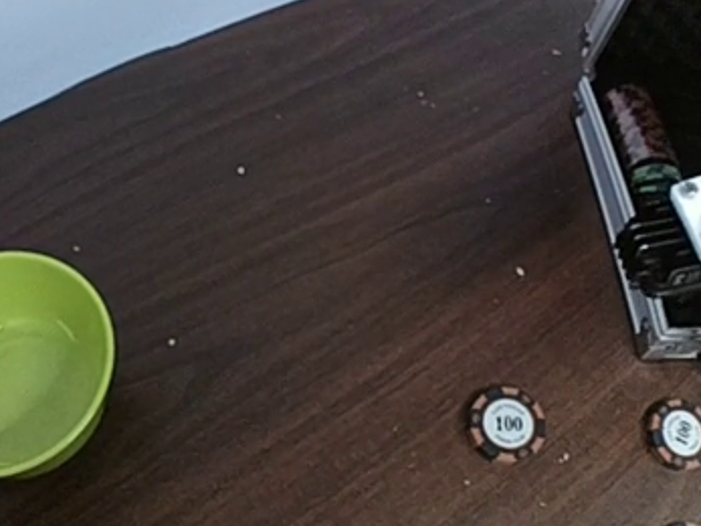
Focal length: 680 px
Q: How far away does point x=209, y=474 sit from the point where this was shot (centimetres)?
A: Roughly 30.6 centimeters.
Q: So how far away from us is point x=83, y=478 in this picture (centimetres)?
A: Somewhere near 29.7 centimeters.
Q: How far away does point x=338, y=81 sit from the point where this was shot (centimetres)?
A: Depth: 46.9 centimeters.
Q: What depth would a depth sensor at the camera report for point x=83, y=284 (centimetres)?
A: The camera is 29.7 centimeters from point x=83, y=284.
Q: Now determine: point x=580, y=23 or point x=265, y=264, which is farther from the camera?
A: That would be point x=580, y=23.
Q: Range to point x=403, y=442 (centimetres)?
A: 32.7 centimeters from the camera.
Q: Estimate the distance that separates point x=265, y=264 and point x=83, y=478. Give it in centimetres.
A: It's about 15.2 centimeters.
